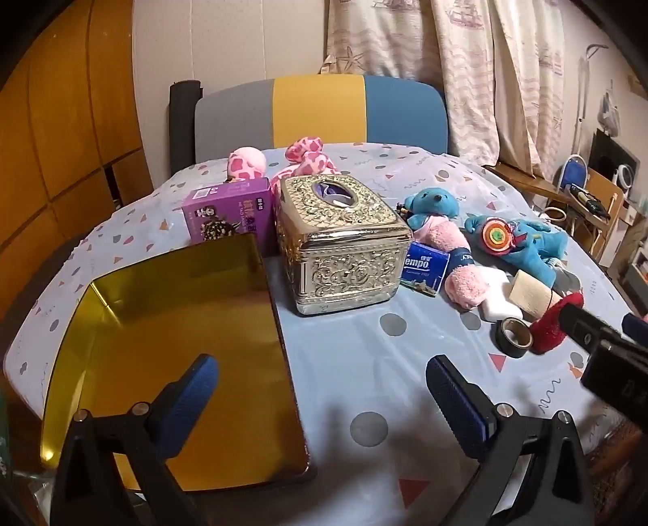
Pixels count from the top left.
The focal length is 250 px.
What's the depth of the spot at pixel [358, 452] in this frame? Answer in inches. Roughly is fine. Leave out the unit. 6
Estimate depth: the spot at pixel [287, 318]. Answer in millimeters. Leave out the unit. 265
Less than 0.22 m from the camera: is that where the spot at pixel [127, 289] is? no
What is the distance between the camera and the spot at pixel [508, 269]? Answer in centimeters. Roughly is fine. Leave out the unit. 34
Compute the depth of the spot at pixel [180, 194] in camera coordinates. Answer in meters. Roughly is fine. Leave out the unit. 0.57
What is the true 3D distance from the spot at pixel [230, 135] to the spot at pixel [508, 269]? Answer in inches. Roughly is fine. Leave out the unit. 42
